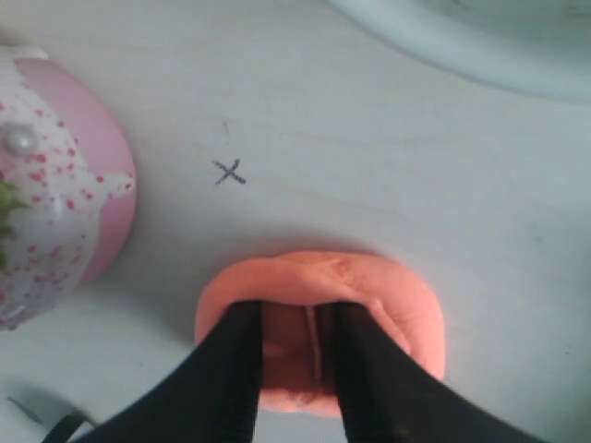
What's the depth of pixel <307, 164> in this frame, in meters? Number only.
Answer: 0.117
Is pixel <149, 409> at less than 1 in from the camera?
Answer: No
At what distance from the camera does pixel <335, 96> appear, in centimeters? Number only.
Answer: 11.2
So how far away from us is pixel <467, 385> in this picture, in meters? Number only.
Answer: 0.124
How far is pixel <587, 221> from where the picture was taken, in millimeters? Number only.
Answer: 110
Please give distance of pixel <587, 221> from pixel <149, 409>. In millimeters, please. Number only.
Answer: 104
